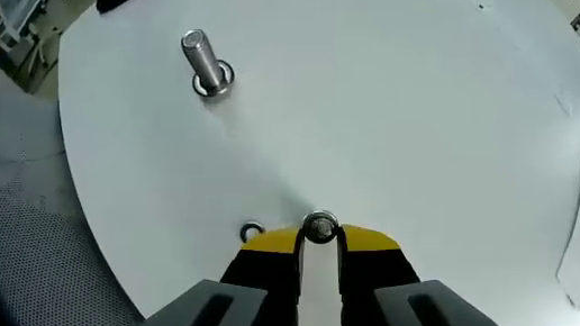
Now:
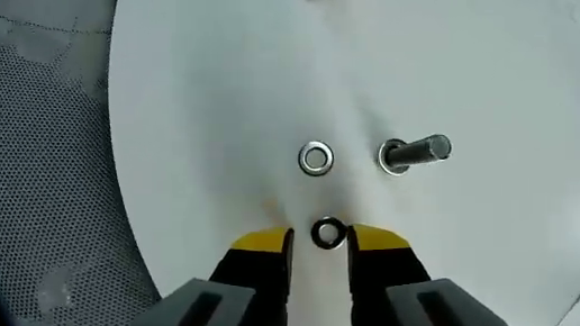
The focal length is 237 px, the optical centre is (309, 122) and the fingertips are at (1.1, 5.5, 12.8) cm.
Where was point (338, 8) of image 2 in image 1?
[233, 106]
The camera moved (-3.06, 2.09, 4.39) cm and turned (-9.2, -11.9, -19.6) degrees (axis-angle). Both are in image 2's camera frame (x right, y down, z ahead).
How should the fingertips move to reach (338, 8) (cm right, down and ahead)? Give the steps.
Match in image 1: (233, 106)
Lens distortion: too large to triangulate
Depth ~ 14.8 cm
Right of the camera ~ 2.0 cm
Down from the camera ~ -7.8 cm
From the fingertips = (right, down, depth) - fingertips = (2.0, -7.8, 14.8) - (1.1, 5.5, 12.8) = (0.9, -13.3, 2.0) cm
Would closing now pinch that exact spot? no
